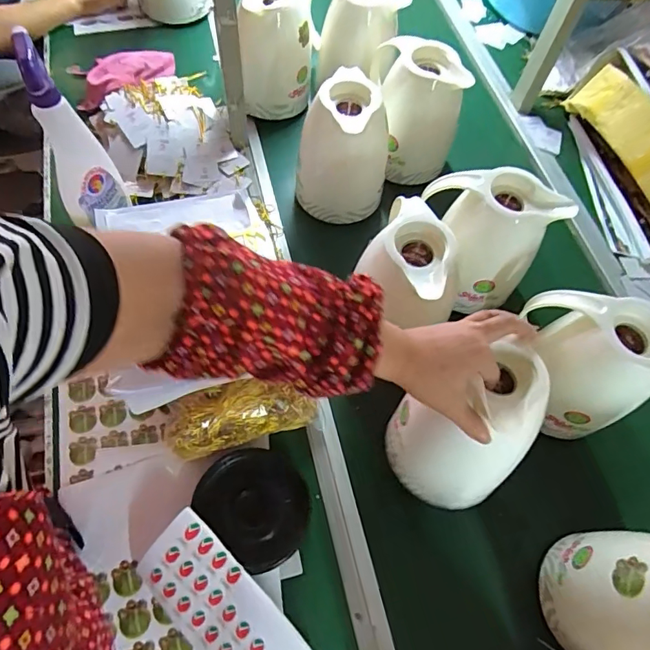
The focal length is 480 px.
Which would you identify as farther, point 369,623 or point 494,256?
point 494,256

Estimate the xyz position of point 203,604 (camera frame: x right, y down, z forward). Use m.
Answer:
(-0.133, 0.305, 0.523)

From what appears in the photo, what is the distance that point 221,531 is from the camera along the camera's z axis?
568 mm

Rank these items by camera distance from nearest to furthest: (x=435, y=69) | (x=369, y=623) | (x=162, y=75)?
(x=369, y=623) → (x=435, y=69) → (x=162, y=75)

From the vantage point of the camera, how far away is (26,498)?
25.7 centimetres

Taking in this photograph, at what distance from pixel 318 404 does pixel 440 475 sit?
0.176m

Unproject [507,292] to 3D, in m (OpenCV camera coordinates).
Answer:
(0.256, -0.046, 0.673)

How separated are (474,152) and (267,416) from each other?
2.034ft

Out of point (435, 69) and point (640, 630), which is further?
point (435, 69)

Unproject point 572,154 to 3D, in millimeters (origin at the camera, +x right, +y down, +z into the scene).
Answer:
(468, -323, 905)

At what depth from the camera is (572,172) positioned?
0.892 meters

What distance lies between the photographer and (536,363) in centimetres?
47.8

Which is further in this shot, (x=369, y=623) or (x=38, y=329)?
(x=369, y=623)

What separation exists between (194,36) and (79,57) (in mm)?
197

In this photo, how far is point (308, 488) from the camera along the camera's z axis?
611 mm

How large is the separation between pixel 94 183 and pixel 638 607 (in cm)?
76.7

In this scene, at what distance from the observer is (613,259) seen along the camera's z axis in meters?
0.815

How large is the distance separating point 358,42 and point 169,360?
0.653m

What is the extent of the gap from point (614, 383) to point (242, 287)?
44.0 cm

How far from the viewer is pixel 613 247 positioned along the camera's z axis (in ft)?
2.723

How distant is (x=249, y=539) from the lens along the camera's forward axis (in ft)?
1.876

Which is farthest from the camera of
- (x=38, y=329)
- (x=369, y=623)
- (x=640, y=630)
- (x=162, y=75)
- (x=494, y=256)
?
(x=162, y=75)

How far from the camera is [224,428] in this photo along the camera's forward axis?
57.8 cm
